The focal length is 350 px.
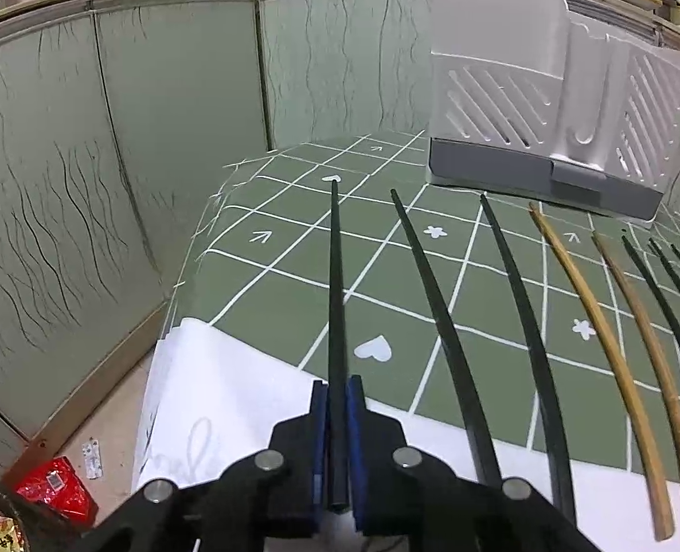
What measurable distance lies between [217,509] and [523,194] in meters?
0.30

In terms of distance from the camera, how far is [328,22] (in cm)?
65.1

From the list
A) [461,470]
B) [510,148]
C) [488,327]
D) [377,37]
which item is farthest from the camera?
[377,37]

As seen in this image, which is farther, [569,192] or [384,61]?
[384,61]

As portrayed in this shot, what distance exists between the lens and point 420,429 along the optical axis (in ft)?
0.37

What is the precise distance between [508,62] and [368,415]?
26.8 centimetres

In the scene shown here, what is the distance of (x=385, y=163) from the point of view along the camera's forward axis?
318mm

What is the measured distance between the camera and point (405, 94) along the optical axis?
68.7 cm

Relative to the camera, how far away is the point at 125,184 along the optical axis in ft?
1.83

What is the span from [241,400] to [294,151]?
0.28 meters

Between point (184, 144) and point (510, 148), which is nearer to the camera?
point (510, 148)

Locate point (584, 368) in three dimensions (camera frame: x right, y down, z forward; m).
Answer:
(0.112, 0.040, 0.129)

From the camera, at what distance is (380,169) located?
11.88 inches

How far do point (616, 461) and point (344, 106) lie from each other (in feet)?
2.72

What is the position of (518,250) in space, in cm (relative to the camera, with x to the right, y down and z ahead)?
(11.1, -1.8, 20.1)

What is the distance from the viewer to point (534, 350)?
0.14 metres

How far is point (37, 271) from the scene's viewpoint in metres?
0.42

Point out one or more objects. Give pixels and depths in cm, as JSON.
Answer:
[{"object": "green checked tablecloth", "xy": [490, 308], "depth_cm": 16.2}]
